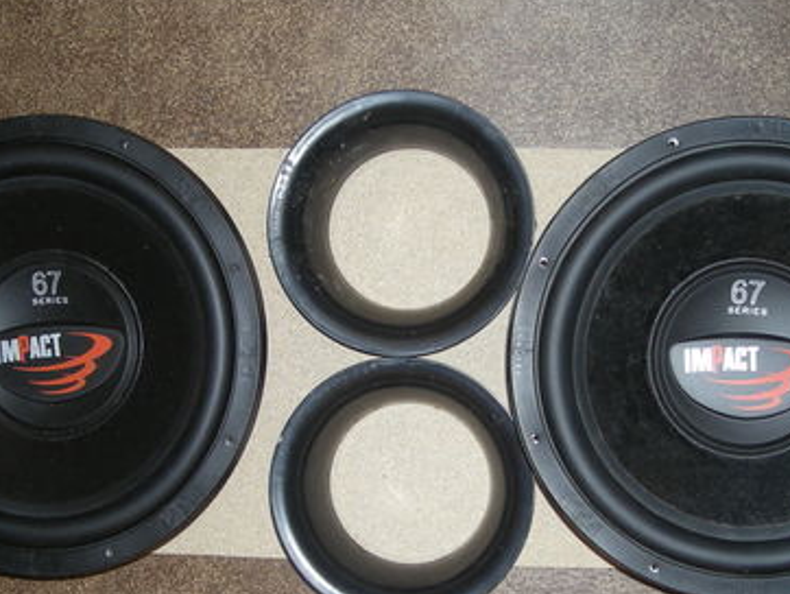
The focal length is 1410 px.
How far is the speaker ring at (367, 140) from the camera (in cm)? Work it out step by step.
Edge pixels: (266, 223), (535, 223)
True size ≈ 24.6 cm
Apparent size = 535 - 266 = 269 px
Depth = focal length × true size / apparent size = 1410 × 24.6 / 269 = 128.9 cm
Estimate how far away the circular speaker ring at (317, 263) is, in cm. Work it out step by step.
Edge pixels: (266, 223), (535, 223)
True size ≈ 24.6 cm
Apparent size = 535 - 266 = 269 px
Depth = focal length × true size / apparent size = 1410 × 24.6 / 269 = 128.9 cm
